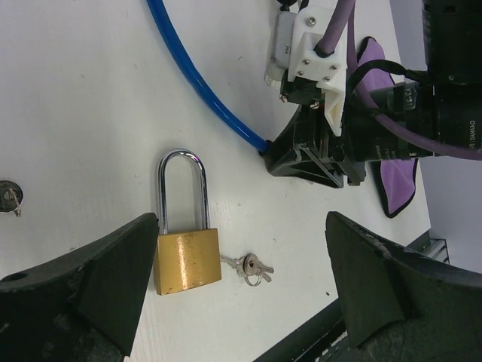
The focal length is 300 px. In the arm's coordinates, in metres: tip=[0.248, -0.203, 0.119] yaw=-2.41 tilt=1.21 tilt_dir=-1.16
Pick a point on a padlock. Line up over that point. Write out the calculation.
Padlock: pixel (186, 262)
Spot straight below the gripper: (150, 228)
Error right in the picture ≈ 0.025 m
Error up in the picture ≈ -0.026 m
Picture right, in the arm's axes = (cos(yaw), sin(yaw)) = (cos(-2.41), sin(-2.41)) = (-0.744, -0.668)
Picture up, in the arm's axes = (-sin(yaw), cos(yaw)) = (0.668, -0.744)
Move = error right × picture right + error up × picture up = 0.025 × (-0.744, -0.668) + (-0.026) × (0.668, -0.744) = (-0.036, 0.003) m
Goal = tip + move = (0.248, -0.203) + (-0.036, 0.003) = (0.212, -0.200) m
Distance to move = √((-0.036)² + 0.003²) = 0.036 m
Lined up before moving (within 0.02 m)? 0.036 ≥ 0.02, so no
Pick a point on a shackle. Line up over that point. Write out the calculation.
Shackle: pixel (176, 152)
Spot straight below the gripper: (150, 228)
Error right in the picture ≈ 0.018 m
Error up in the picture ≈ 0.065 m
Picture right, in the arm's axes = (cos(yaw), sin(yaw)) = (cos(-2.41), sin(-2.41)) = (-0.744, -0.668)
Picture up, in the arm's axes = (-sin(yaw), cos(yaw)) = (0.668, -0.744)
Move = error right × picture right + error up × picture up = 0.018 × (-0.744, -0.668) + 0.065 × (0.668, -0.744) = (0.030, -0.060) m
Goal = tip + move = (0.248, -0.203) + (0.030, -0.060) = (0.278, -0.263) m
Distance to move = √(0.030² + (-0.060)²) = 0.067 m
Lined up before moving (within 0.02 m)? 0.067 ≥ 0.02, so no
